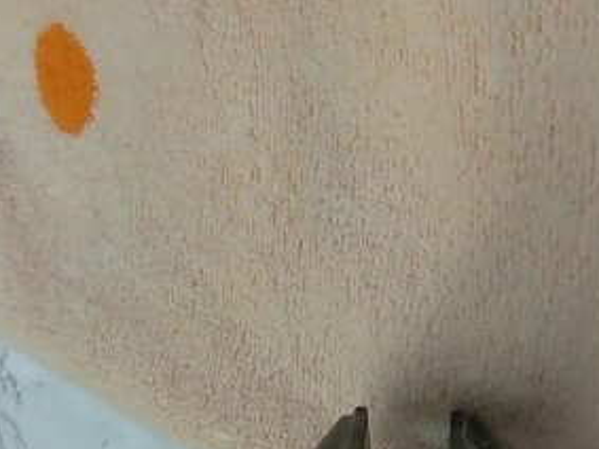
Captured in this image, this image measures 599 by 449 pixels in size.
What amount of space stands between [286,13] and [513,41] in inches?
1.75

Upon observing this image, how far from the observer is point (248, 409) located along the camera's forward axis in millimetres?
171

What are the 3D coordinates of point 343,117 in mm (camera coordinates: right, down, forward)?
(8, -17, 140)

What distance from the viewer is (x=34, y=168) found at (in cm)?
21.6

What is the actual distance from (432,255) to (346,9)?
0.040 meters

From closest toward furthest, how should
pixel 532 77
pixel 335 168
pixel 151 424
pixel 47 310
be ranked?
pixel 532 77 < pixel 335 168 < pixel 151 424 < pixel 47 310

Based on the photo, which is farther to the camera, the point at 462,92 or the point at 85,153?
the point at 85,153

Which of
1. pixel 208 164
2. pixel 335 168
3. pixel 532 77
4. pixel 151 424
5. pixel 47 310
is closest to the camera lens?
pixel 532 77

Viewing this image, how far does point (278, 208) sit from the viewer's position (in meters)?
0.156

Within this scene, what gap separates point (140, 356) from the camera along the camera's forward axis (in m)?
0.195

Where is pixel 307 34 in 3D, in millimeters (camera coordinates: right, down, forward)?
(2, -31, 141)

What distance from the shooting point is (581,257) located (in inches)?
4.40

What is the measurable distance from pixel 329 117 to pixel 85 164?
7.9 centimetres

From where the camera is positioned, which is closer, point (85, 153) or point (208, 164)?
point (208, 164)

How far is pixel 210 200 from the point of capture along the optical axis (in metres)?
0.169

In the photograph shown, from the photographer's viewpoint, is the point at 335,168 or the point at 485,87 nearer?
the point at 485,87

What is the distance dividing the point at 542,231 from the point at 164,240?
92 mm

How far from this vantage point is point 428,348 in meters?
0.135

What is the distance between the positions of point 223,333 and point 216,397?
0.58 inches

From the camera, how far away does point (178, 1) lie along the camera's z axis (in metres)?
0.163

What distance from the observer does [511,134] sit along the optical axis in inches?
4.58

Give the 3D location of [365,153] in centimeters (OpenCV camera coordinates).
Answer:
(1.1, -1.1, 13.8)

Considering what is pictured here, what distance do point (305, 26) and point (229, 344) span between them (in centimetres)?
6.7
